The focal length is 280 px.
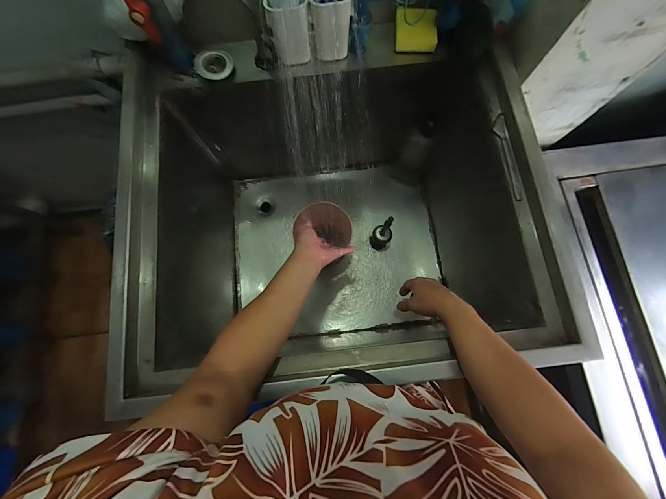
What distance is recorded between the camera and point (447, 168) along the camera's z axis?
2.356 ft

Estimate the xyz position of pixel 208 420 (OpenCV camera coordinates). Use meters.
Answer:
(-0.106, 0.146, 0.241)

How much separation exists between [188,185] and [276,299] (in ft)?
1.25

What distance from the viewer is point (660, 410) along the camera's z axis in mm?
653

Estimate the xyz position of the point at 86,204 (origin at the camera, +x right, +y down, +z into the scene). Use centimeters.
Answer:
(-132.7, -24.4, 152.1)

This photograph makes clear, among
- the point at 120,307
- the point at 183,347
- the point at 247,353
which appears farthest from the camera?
the point at 183,347

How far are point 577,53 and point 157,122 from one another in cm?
75.8

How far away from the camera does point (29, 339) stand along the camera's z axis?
1210 millimetres

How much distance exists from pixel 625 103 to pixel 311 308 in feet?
4.53

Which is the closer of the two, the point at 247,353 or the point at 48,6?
the point at 247,353

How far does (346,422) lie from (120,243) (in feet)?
1.44

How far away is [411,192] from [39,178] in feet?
5.08

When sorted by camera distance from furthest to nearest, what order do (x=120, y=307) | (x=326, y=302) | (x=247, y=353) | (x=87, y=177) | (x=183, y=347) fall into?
1. (x=87, y=177)
2. (x=326, y=302)
3. (x=183, y=347)
4. (x=120, y=307)
5. (x=247, y=353)

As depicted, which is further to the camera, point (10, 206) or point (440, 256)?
point (10, 206)

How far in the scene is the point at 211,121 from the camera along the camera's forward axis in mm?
661

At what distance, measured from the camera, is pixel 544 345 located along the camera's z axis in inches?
16.90

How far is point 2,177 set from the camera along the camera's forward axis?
3.483 ft

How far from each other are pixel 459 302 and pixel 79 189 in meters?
1.83

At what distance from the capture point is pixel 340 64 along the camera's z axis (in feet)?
1.90

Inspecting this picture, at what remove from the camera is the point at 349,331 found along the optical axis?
2.676 ft

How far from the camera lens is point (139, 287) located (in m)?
0.46

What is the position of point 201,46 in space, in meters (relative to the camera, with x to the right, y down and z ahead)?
(-0.278, -0.429, 0.597)

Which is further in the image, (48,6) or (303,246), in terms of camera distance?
(48,6)
